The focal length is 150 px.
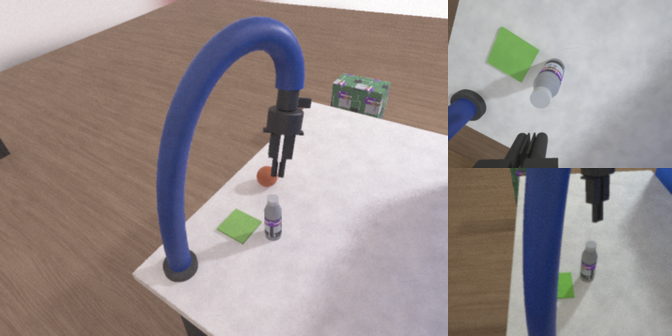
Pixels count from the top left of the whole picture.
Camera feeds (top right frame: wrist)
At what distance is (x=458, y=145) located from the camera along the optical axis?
1.70 meters

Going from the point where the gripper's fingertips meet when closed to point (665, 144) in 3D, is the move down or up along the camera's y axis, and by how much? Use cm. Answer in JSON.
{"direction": "down", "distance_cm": 10.1}

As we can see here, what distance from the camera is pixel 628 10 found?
11.10 inches

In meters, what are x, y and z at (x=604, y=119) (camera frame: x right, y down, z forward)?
(0.112, 0.089, 0.389)

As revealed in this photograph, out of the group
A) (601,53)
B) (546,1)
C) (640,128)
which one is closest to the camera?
(546,1)

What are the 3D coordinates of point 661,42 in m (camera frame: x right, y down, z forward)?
(0.197, -0.080, 0.298)

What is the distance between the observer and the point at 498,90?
392mm

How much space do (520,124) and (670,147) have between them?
40.2cm

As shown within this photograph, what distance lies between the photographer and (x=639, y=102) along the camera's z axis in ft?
1.17

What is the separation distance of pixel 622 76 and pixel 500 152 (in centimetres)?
171.7

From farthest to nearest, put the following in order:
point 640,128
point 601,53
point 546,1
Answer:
point 640,128, point 601,53, point 546,1

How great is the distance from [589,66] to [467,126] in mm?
1647

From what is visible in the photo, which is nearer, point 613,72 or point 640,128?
point 613,72

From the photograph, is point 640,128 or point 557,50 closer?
point 557,50

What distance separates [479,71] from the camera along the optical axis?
14.75 inches

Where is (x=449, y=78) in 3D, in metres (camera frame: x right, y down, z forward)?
(-0.285, -0.015, 0.394)

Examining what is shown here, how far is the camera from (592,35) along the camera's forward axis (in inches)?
12.13

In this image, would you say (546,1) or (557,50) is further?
(557,50)

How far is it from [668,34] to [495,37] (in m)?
0.35

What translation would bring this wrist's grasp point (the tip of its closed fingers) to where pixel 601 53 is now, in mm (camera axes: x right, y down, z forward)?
(115, -118, 168)

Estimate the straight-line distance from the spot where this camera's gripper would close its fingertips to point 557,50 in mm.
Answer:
218

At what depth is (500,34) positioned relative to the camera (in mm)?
322

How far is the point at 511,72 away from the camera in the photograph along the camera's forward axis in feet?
1.17

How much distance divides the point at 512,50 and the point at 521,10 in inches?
3.34

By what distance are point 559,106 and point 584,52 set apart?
150 mm

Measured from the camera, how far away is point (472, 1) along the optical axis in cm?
30.9
